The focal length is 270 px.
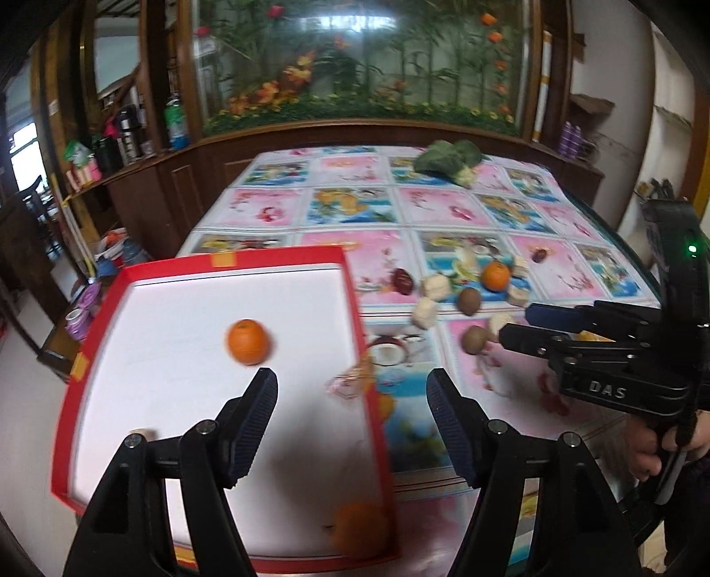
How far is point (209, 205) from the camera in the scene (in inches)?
52.45

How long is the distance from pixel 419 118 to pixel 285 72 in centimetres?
68.9

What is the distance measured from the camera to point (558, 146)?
3.425 ft

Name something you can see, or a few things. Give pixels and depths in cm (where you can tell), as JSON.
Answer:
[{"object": "red-rimmed tray", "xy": [345, 284]}, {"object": "orange", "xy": [247, 342], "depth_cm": 18.0}]

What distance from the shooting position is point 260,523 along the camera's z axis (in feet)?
0.384

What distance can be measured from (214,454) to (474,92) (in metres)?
1.645

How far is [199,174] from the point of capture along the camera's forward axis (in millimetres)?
1186

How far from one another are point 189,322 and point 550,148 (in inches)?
73.29

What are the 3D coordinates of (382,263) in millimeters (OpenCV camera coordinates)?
(33, -40, 296)

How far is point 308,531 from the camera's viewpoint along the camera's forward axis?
118 millimetres

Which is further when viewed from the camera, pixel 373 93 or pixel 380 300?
pixel 373 93

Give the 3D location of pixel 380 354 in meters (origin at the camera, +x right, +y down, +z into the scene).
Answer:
(0.022, 0.044, 0.215)

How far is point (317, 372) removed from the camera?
0.197m

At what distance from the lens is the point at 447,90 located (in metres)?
1.035

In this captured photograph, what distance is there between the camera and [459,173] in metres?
0.447

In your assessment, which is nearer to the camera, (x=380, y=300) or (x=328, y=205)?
(x=380, y=300)

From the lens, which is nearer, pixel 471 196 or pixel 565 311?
pixel 565 311

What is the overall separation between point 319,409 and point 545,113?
6.209ft
